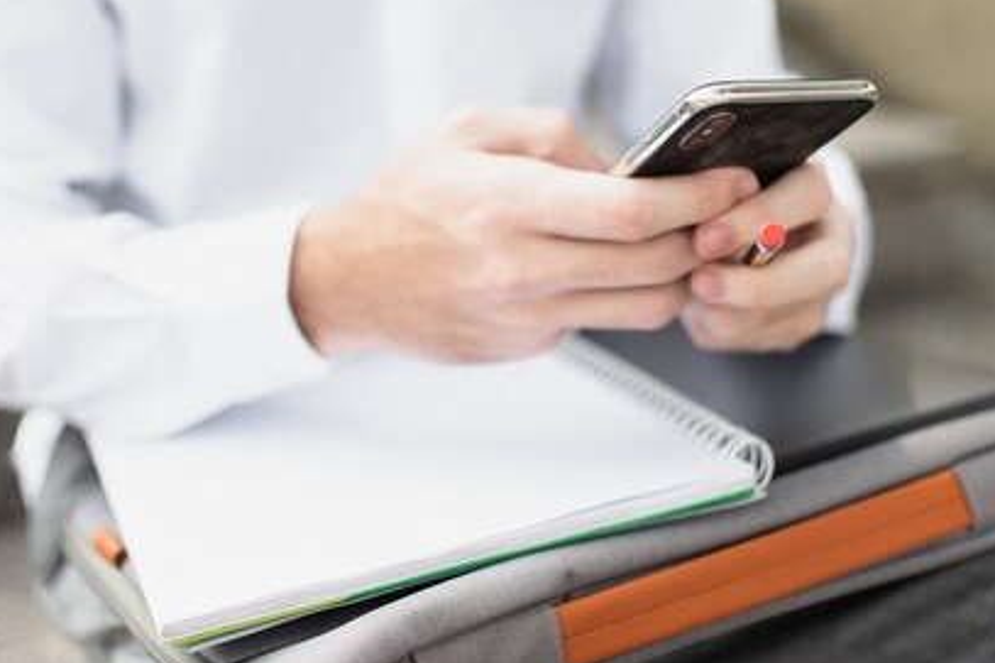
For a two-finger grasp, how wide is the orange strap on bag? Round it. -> I'd estimate 2 cm.
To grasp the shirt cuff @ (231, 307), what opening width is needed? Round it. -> Maybe 6 cm.
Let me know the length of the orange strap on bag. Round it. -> Maybe 14 cm.
